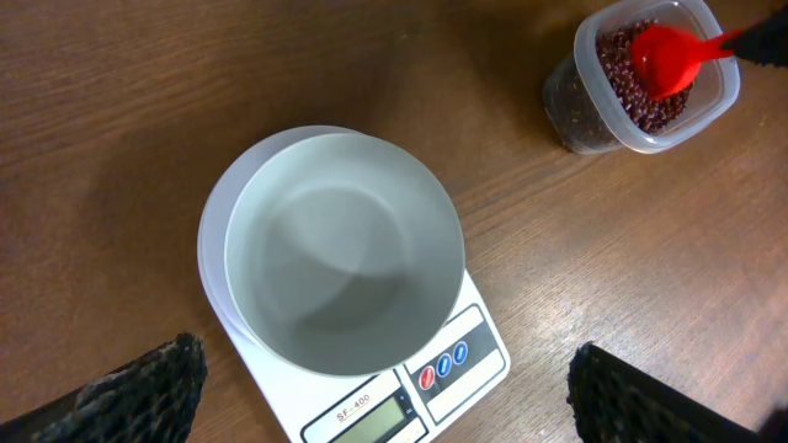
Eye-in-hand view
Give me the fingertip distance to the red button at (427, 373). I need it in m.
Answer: 0.184
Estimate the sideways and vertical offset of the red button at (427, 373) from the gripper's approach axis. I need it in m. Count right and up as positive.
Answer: (0.023, -0.135)
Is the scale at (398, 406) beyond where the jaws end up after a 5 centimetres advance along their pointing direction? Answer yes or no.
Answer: yes
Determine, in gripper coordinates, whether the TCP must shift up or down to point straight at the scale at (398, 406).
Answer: down
